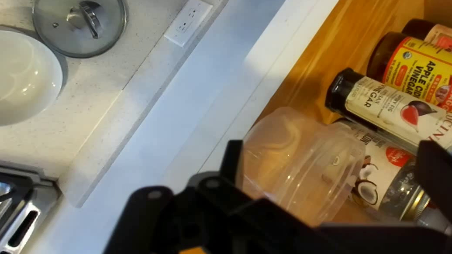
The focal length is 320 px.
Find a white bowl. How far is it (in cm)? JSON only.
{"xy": [23, 67], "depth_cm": 57.1}
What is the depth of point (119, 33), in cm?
67.7
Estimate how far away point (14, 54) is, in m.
0.55
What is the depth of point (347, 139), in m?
0.27
